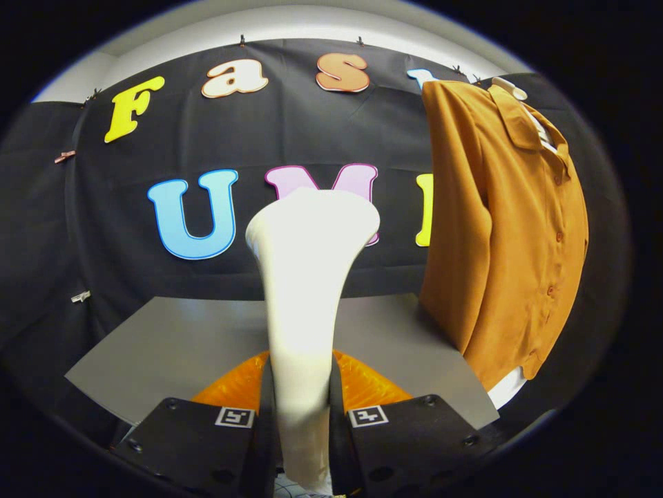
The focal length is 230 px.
<question>Judging by depth only, is the white garment steamer at [304, 277] nearer to the viewer than the spot at [313, 140]? Yes or no?</question>
<answer>yes</answer>
<question>Judging by depth only, is the spot at [396, 321] nearer to the viewer than the spot at [419, 385]? Yes or no?</question>
<answer>no</answer>
<question>Judging by depth only, is the spot at [266, 126] nearer to the viewer than the spot at [153, 304]? Yes or no?</question>
<answer>no</answer>
<question>Report the depth value at the spot at [227, 196]. I need it in centimeters.</question>
<answer>64.3</answer>
